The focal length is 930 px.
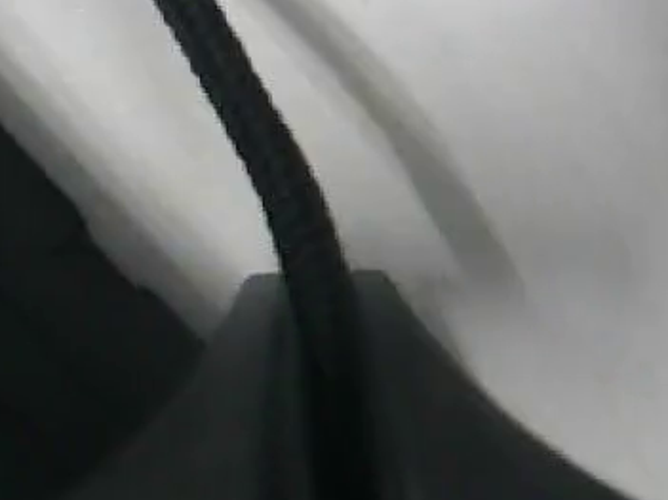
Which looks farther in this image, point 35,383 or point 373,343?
point 35,383

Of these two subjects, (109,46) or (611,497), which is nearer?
(611,497)

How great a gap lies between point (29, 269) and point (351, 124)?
0.160 ft

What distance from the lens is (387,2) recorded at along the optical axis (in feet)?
0.368

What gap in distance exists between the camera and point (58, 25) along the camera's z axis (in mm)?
131

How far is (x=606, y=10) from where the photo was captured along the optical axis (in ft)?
0.341

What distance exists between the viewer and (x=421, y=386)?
0.302ft

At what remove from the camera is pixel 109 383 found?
13.1cm

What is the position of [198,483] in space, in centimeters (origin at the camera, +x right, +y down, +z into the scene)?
(-1.0, 1.8, 7.5)

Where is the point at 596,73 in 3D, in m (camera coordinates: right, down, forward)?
(0.031, -0.021, 0.108)

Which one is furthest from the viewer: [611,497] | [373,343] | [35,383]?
[35,383]

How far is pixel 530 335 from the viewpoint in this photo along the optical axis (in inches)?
5.04

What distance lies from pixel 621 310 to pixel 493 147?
2.6cm

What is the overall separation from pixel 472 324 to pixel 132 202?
0.053 m

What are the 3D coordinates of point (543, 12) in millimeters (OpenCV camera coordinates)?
(24, -27, 106)

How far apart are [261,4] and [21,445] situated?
63 mm

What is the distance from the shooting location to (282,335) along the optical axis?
0.111 meters

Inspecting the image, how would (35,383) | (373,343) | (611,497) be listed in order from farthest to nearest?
(35,383), (373,343), (611,497)

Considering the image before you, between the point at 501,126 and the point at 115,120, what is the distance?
0.057 meters

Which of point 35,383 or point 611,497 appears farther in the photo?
point 35,383

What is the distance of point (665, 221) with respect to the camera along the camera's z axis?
0.373ft

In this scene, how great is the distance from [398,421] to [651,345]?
5.1 centimetres

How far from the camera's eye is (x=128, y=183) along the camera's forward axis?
14.0 centimetres
